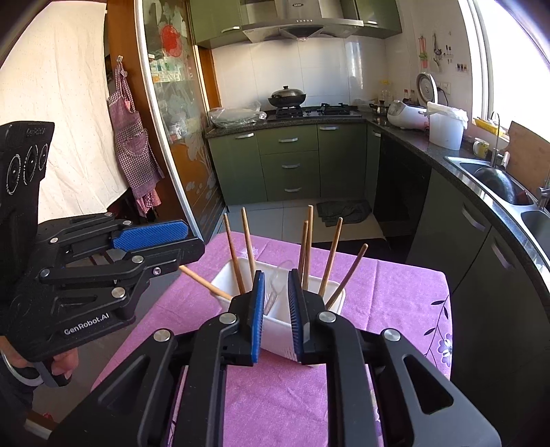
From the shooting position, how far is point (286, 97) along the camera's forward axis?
4.773ft

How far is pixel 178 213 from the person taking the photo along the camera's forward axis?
1.333 meters

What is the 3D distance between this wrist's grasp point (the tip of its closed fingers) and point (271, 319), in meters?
0.080

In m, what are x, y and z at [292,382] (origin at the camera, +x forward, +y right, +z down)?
(0.254, 0.029, 0.233)

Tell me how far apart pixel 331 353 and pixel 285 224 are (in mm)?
1696

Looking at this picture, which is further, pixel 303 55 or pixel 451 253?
pixel 303 55

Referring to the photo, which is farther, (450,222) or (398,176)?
(398,176)

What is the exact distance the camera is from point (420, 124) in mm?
948

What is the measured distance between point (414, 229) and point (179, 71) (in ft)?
5.896

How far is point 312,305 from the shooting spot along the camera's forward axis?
0.091 m

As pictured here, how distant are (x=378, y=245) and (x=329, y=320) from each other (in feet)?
4.915

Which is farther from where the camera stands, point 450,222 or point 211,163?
point 211,163

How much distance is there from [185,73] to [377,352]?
5.842 ft

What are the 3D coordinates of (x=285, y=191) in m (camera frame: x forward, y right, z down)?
(1.826, 0.107, -0.312)

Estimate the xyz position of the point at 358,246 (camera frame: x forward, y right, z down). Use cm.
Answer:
(142.0, 60.8, 14.1)

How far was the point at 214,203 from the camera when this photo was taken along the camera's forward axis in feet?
5.818

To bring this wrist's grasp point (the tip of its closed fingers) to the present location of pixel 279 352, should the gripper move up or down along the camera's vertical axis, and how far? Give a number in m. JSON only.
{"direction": "down", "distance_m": 0.148}

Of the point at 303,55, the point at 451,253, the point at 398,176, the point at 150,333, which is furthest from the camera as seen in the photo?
the point at 303,55

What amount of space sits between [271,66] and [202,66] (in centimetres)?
64.2

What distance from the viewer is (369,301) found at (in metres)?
0.346

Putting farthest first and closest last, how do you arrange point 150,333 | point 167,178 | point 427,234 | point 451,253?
point 167,178, point 427,234, point 451,253, point 150,333

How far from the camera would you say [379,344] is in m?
0.063

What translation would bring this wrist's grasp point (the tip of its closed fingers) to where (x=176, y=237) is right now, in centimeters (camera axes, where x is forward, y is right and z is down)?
(2.0, -7.4, -2.9)

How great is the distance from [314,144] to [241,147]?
22.47 inches

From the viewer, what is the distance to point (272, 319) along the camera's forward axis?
190 millimetres

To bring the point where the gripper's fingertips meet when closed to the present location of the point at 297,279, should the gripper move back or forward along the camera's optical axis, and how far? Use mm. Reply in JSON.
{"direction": "back", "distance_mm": 19}

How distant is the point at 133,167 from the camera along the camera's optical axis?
103.6cm
